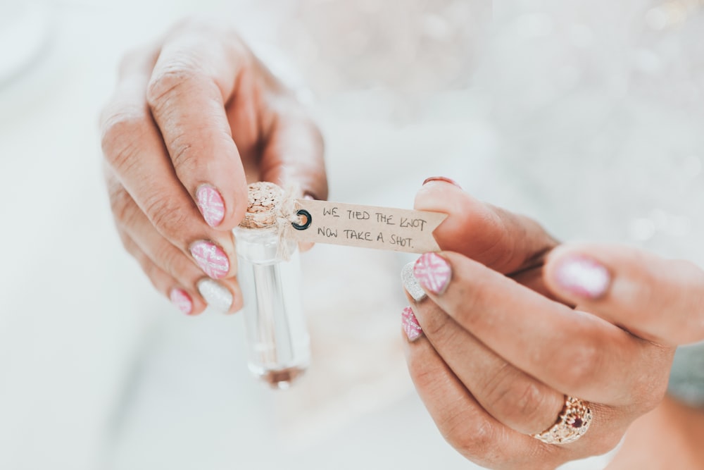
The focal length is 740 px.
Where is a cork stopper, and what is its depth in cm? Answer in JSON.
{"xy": [262, 205], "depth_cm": 26.7}
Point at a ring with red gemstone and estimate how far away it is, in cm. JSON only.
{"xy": [568, 423], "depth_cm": 26.2}
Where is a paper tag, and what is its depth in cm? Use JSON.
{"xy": [368, 226], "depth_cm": 24.8}
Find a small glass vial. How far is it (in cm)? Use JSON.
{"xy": [270, 291], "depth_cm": 29.0}
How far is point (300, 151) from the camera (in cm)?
32.8
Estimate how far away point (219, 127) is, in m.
0.276
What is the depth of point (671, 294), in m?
0.222
